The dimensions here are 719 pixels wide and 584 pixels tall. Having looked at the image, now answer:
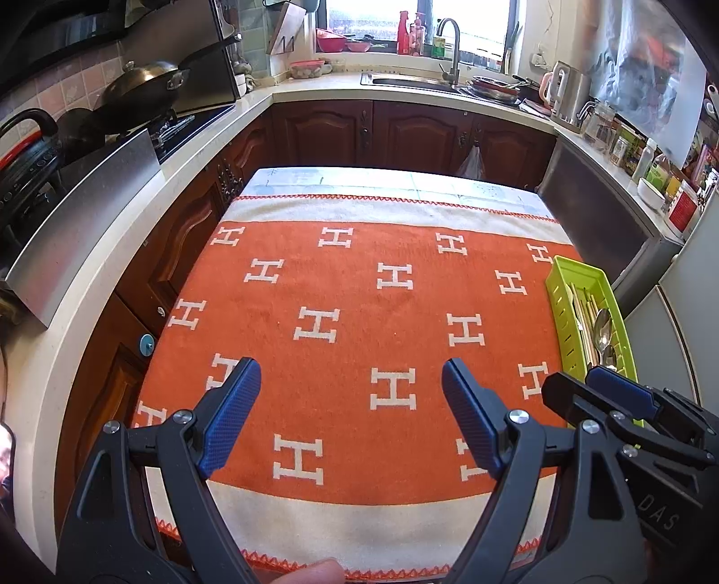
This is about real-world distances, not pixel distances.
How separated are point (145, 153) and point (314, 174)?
0.348 metres

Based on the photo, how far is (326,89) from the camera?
77.0 centimetres

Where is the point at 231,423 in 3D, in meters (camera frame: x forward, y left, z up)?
(0.084, 0.044, -0.051)

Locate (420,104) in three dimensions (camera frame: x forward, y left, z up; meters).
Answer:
(0.797, -0.238, 0.619)

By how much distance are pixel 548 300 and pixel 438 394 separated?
0.767 ft

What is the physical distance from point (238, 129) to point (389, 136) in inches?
21.43

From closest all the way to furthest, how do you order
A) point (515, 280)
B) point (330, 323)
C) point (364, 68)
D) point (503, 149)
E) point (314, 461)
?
point (314, 461) < point (330, 323) < point (515, 280) < point (503, 149) < point (364, 68)

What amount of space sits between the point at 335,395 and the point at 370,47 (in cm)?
157.0

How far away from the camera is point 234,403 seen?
0.291 feet

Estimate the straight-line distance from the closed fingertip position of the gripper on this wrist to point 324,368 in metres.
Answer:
0.161

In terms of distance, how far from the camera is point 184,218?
45.5 centimetres

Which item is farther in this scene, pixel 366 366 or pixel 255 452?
pixel 366 366

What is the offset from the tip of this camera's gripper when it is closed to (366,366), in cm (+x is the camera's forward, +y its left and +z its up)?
(15.1, -1.6, -5.3)

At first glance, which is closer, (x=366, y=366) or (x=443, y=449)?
(x=443, y=449)

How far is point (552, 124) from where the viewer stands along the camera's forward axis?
761 millimetres

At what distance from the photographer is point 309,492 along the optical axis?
194mm

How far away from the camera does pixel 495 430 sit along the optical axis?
0.068m

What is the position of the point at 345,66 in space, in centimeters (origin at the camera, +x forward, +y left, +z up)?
(109.2, 3.3, 110.0)

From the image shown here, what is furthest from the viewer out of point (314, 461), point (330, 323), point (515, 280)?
point (515, 280)

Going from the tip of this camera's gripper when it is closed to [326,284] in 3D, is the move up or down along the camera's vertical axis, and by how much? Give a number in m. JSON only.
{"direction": "up", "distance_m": 0.032}

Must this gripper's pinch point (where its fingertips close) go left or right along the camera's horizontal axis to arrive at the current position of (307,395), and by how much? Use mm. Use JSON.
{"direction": "left", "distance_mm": 45}

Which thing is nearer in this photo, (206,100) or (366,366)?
(366,366)

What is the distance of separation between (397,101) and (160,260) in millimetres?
863

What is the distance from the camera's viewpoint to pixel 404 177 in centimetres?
54.4

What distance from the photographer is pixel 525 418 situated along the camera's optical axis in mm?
68

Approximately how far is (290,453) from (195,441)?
189 mm

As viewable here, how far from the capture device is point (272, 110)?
819mm
